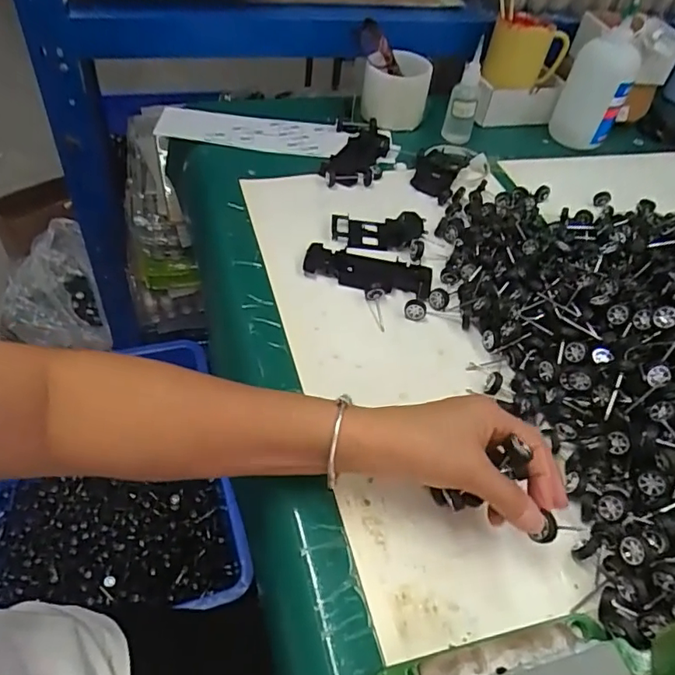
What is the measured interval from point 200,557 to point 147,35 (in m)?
0.840

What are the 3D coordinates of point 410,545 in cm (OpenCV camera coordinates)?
(4.9, 13.9, 36.6)

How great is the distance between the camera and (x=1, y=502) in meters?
1.116

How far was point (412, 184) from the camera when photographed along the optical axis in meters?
0.657

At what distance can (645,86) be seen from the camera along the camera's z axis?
2.543 ft

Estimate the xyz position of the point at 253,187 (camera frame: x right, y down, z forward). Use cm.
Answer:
(-9.4, -16.9, 62.0)

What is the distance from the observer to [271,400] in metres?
0.356

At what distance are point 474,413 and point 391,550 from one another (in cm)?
10.6

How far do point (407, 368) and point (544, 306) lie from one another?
0.132 m

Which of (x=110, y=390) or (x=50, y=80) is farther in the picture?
(x=50, y=80)

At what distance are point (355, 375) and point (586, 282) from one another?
22.4cm

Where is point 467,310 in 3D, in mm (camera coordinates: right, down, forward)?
(121, -25, 509)

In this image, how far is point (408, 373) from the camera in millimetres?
475

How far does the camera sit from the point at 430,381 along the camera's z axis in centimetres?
47.5

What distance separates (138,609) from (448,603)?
1.345 ft

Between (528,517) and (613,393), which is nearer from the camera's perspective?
(528,517)

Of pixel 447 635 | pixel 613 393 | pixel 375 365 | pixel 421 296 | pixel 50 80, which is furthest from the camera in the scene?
pixel 50 80

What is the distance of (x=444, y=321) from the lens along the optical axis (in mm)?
509

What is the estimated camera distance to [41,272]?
3.928 feet

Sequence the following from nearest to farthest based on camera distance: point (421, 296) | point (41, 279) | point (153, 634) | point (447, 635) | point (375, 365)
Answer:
point (447, 635)
point (375, 365)
point (421, 296)
point (153, 634)
point (41, 279)

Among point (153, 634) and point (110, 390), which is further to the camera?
point (153, 634)

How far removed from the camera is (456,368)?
479 millimetres
